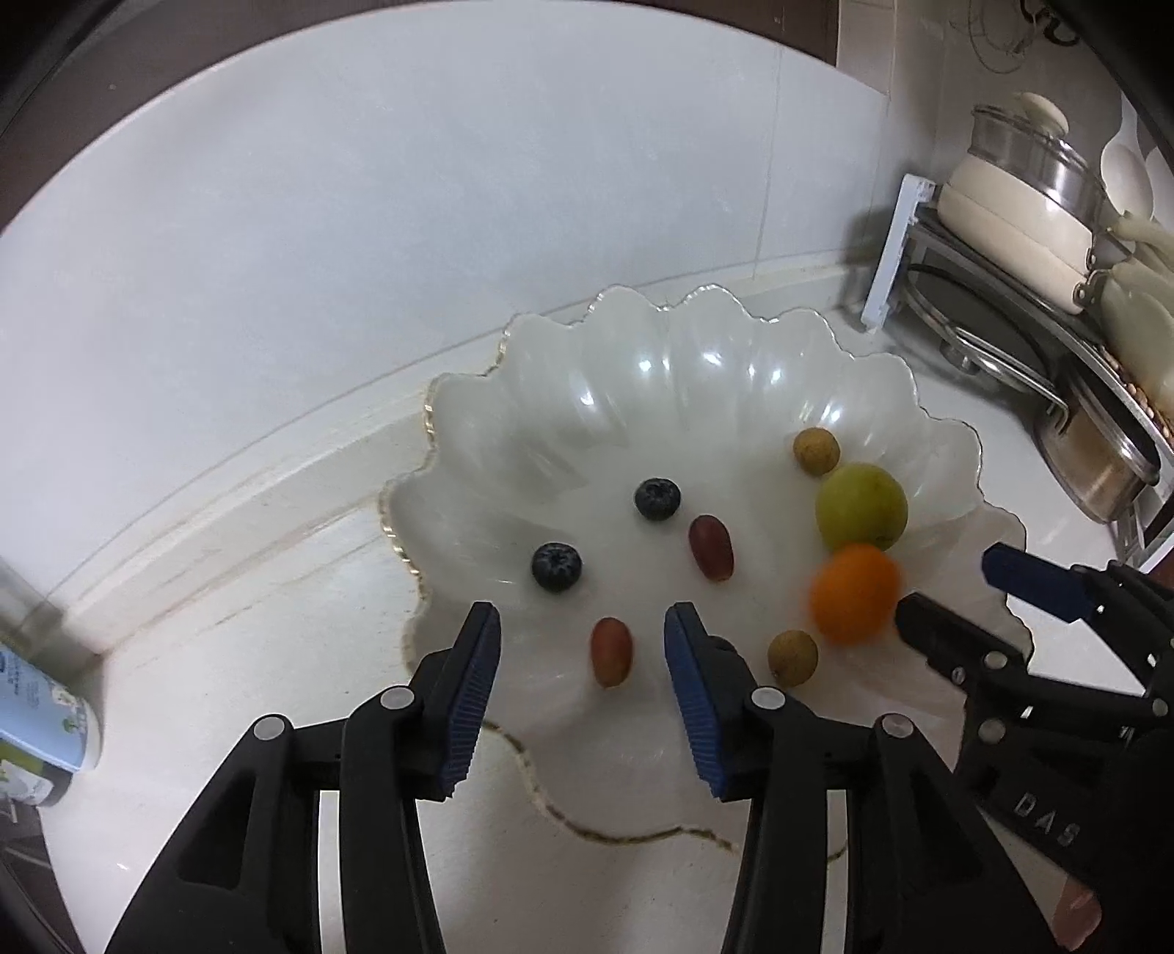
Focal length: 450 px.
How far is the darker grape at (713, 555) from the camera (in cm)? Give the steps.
Actual size ≈ 3.2 cm
Endpoints: (703, 515), (720, 582)
Size in the image = √((720 − 703)² + (582 − 515)²) = 69 px
Distance from the camera = focal length × actual size / size in the image = 450 × 3.2 / 69 = 20.9 cm
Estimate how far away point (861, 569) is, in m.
0.16
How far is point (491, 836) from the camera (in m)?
0.14
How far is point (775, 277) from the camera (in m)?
0.32
